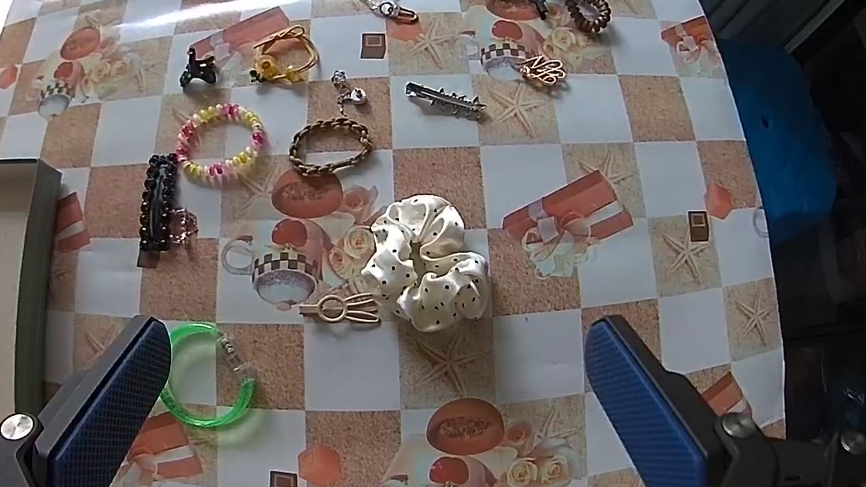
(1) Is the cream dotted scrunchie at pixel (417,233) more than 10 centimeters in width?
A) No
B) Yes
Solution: A
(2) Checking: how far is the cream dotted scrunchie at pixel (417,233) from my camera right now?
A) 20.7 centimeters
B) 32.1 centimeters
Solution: B
